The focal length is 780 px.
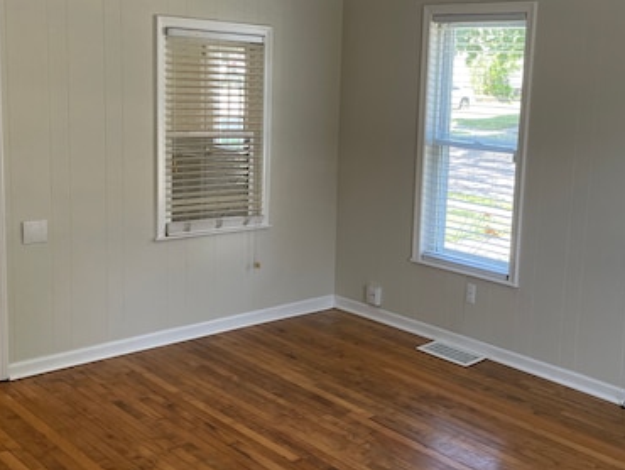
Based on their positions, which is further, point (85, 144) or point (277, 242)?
point (277, 242)

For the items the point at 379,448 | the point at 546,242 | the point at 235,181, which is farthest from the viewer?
the point at 235,181

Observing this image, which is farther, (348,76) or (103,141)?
(348,76)

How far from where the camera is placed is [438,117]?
15.9 ft

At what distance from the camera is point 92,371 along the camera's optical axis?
4542 millimetres

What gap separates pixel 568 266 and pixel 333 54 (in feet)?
7.31

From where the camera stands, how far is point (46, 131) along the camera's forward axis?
427 centimetres

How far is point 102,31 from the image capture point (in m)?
4.34

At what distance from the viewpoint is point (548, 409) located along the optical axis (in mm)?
4035

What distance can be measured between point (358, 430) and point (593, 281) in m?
1.50

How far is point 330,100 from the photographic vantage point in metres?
5.41

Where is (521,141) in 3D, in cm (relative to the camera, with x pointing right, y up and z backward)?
(119, 54, -435)

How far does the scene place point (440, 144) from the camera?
485cm

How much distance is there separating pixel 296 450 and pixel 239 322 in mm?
1772

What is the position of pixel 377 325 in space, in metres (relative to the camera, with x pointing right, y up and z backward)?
(0.45, -0.62, -5.37)

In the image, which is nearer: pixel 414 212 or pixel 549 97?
pixel 549 97

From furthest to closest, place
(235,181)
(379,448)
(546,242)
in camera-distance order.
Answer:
(235,181) → (546,242) → (379,448)

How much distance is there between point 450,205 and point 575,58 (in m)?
1.26

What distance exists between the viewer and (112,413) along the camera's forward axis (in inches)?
157

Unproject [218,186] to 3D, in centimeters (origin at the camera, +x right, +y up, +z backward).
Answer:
(-58, 31, -500)

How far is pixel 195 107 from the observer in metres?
4.79

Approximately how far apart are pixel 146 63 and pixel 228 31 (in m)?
0.58

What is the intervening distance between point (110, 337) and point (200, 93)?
153cm
